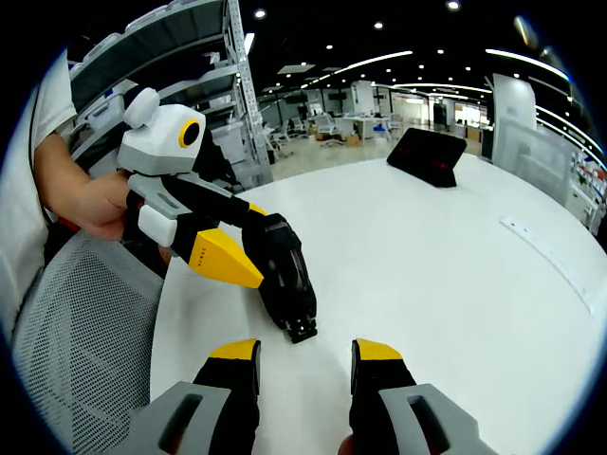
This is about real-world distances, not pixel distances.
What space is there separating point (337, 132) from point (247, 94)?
13.113ft

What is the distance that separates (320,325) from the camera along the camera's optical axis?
6.83 inches

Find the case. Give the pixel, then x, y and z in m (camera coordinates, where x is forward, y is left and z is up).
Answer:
(285, 266), at (0.155, 0.016, -0.020)

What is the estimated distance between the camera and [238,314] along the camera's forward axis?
195mm

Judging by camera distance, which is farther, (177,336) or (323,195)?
(323,195)

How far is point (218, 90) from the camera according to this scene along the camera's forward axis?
0.90 meters

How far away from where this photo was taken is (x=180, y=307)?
0.21 m

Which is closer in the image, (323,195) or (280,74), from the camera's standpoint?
(323,195)

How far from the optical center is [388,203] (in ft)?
1.10

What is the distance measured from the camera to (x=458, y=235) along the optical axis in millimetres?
236

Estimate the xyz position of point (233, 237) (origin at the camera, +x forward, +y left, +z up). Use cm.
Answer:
(33.3, 12.5, 0.6)

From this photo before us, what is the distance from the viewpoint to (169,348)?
0.16m

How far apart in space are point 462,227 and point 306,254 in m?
0.25

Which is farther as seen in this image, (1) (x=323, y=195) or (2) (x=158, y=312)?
(1) (x=323, y=195)

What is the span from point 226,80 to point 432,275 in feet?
3.79

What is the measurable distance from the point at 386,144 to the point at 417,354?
14.161 feet

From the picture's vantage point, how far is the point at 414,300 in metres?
0.17

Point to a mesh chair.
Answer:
(86, 323)

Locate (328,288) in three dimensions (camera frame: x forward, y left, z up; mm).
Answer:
(207, -24, -50)
